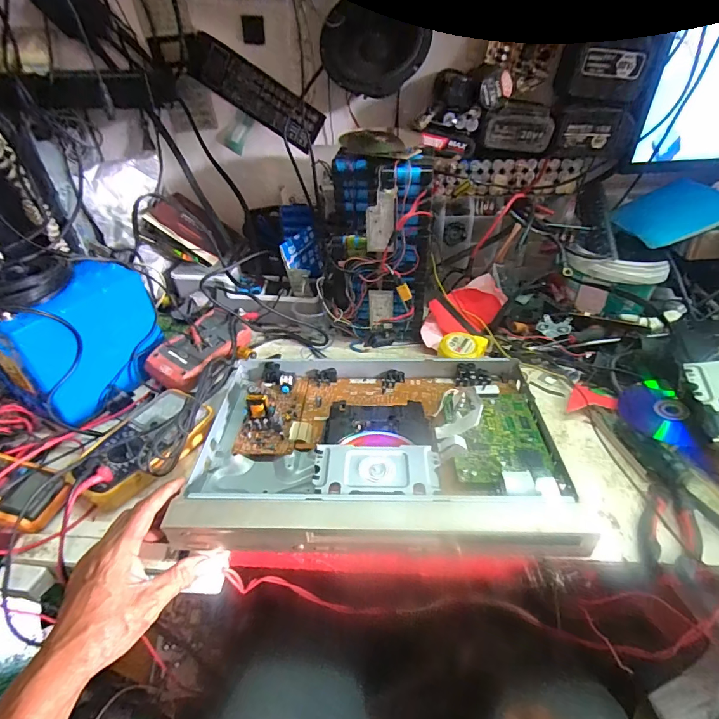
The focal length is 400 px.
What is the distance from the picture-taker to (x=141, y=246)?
2.359 feet

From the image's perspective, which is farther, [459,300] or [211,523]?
[459,300]

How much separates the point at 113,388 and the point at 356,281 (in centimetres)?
39.2

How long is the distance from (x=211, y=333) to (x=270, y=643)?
0.58m

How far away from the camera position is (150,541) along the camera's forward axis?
1.407ft

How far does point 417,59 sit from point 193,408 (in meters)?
0.56

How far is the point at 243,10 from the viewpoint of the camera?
618 millimetres

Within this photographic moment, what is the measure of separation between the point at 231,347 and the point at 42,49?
1.584 ft

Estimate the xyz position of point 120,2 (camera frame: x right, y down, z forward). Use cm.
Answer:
(-36.0, -53.8, 60.5)

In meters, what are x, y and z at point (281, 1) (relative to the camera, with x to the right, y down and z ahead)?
(-0.120, -0.547, 0.613)

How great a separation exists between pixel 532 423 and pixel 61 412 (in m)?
0.61

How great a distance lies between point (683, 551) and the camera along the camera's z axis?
0.39 m

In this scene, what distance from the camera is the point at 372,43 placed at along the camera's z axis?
1.903 feet

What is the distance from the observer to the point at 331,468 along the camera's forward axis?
441mm

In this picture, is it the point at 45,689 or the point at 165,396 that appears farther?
the point at 165,396

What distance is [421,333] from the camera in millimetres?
667

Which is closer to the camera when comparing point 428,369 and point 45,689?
point 45,689

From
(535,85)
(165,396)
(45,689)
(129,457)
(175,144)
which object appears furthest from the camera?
(175,144)

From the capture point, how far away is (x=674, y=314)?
0.60 meters

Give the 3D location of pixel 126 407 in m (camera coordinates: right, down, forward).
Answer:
(-0.336, 0.069, 0.579)

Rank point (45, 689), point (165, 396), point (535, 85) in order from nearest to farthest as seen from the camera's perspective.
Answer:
point (45, 689), point (165, 396), point (535, 85)

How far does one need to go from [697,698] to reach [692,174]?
0.73 meters

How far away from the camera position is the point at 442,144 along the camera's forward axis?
65.1cm
